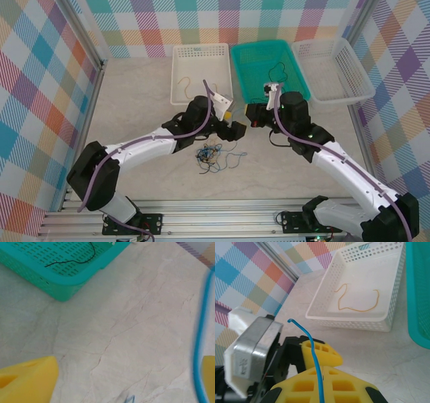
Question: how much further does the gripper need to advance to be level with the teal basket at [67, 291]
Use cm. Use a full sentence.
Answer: Along the gripper's pointing direction, the teal basket at [67, 291] lies ahead of the fingertips by 16.3 cm.

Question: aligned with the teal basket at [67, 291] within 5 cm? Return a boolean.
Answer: False

